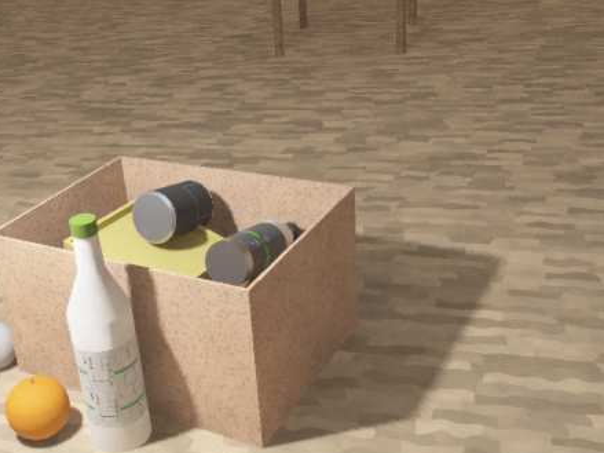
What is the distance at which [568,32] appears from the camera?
105.04 inches

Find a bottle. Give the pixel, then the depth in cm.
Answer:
(105,347), 92.7 cm

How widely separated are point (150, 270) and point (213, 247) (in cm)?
10.1

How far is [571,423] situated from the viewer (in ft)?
3.358

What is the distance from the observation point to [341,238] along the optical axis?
3.693 ft

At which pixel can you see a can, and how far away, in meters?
[172, 211], 1.110 meters

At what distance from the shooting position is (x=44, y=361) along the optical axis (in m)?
1.120

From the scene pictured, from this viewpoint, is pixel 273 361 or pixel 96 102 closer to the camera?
pixel 273 361

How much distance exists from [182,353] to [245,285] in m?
0.152

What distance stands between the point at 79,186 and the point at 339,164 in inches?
28.45

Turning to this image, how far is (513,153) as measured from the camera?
1.800 meters

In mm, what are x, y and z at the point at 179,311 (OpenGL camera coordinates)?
(-143, -100, -959)

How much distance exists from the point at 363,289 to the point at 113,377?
497mm

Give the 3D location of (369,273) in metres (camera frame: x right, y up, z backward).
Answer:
(0.108, -0.076, -1.369)

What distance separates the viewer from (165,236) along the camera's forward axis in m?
1.120

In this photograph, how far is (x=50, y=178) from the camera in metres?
1.829

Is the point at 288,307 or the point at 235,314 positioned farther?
the point at 288,307

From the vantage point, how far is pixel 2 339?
1.134 m

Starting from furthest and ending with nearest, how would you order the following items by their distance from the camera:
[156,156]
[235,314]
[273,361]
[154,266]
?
[156,156] > [154,266] > [273,361] > [235,314]
